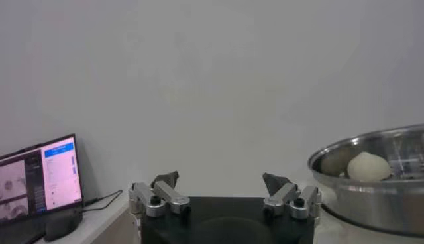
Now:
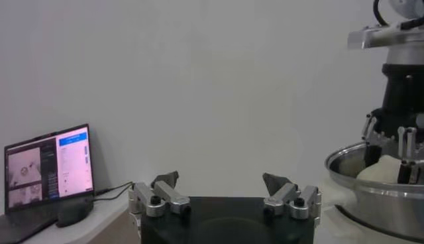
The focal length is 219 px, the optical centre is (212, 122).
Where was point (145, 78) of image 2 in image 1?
[131, 85]
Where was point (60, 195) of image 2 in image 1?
[48, 208]
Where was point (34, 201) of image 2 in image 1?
[19, 216]
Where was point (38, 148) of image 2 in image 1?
[22, 161]
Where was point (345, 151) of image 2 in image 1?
[326, 150]
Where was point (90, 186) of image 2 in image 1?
[79, 197]
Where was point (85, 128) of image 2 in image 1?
[72, 138]
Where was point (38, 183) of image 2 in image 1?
[23, 197]
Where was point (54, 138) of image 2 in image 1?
[39, 149]
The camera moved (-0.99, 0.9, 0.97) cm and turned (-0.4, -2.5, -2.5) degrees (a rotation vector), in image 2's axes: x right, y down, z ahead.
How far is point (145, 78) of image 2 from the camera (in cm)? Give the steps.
Same point in image 1: (131, 85)
Lens distortion: small
With the camera's turn undone = (131, 85) rotated by (0.4, 2.5, 2.5) degrees = (143, 81)
Disparity in y = 81 − 78 = 3 px, too small to triangulate
Depth by eye ≈ 75.4 cm
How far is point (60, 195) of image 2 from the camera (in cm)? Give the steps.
Same point in image 1: (48, 208)
Lens distortion: small
With the camera's turn undone = (48, 208) rotated by (0.4, 2.5, 2.5) degrees = (59, 197)
Disparity in y = 197 − 195 = 2 px, too small to triangulate
Depth by eye ≈ 75.2 cm
